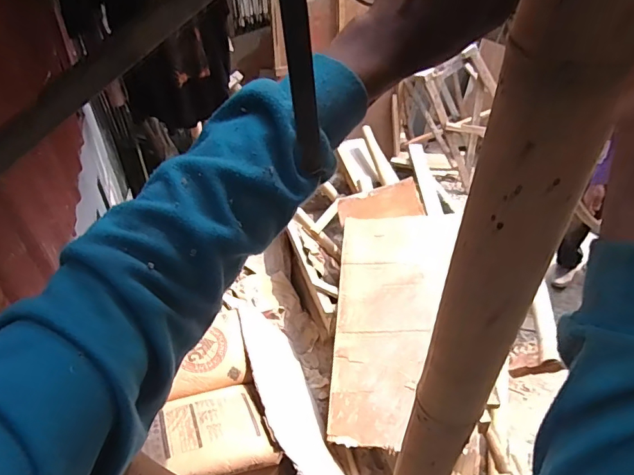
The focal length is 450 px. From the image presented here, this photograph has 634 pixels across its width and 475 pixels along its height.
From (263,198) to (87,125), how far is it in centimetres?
246.0

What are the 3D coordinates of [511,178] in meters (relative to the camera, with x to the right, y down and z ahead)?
(0.159, -0.046, 0.408)

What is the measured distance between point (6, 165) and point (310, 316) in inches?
82.73

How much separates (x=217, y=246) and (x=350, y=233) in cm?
222.8

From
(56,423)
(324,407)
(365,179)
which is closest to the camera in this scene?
(56,423)

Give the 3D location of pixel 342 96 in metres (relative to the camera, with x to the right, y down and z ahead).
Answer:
(0.013, -0.086, 0.298)

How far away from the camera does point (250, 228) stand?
0.907ft

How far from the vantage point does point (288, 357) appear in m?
2.303

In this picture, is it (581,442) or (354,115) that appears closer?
(581,442)

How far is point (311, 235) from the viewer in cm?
278.4

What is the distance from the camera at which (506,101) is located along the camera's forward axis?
1.293ft

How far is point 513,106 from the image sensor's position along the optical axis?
0.387 m

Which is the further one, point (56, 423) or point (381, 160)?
point (381, 160)

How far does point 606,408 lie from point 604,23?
0.245 m

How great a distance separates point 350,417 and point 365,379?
0.188m

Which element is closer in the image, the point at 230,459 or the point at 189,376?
the point at 230,459

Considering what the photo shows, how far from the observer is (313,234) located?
2796 millimetres

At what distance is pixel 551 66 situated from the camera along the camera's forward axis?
35.2cm

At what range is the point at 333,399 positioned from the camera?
205.7cm

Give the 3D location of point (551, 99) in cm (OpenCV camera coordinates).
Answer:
(16.6, -9.7, 36.2)

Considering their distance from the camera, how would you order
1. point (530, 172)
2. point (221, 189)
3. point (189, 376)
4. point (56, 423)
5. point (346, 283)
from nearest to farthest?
point (56, 423) → point (221, 189) → point (530, 172) → point (189, 376) → point (346, 283)

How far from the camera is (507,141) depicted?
1.321 ft

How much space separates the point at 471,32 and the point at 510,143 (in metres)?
0.117
